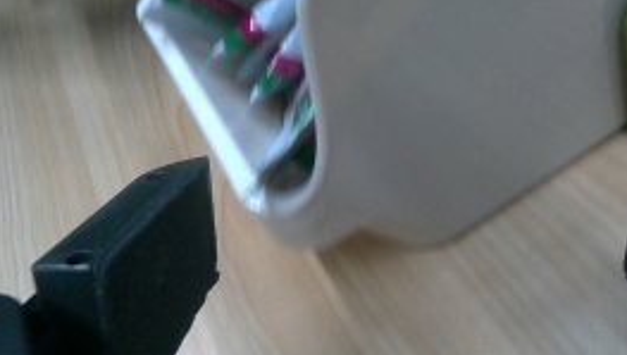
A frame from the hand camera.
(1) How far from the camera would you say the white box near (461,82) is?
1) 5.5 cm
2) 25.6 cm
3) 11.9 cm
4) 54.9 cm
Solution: 3)
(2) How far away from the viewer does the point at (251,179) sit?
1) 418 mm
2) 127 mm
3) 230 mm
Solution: 2)
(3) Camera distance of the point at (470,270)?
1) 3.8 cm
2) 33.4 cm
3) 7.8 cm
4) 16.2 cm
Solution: 4)
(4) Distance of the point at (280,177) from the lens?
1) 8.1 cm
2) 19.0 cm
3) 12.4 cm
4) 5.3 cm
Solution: 3)
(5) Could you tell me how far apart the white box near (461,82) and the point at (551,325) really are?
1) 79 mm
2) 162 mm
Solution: 1)
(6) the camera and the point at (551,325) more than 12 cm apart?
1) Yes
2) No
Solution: 1)
